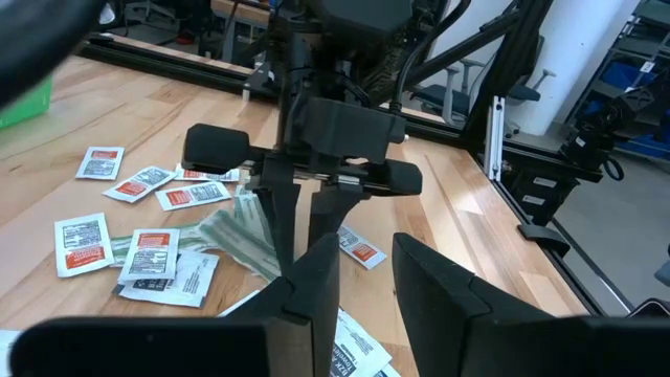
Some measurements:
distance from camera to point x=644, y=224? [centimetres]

approx. 254.0 centimetres

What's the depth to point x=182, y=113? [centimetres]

approx. 47.2 centimetres

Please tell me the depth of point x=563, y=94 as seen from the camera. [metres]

approx. 3.554 metres

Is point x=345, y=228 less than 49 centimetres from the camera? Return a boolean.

true

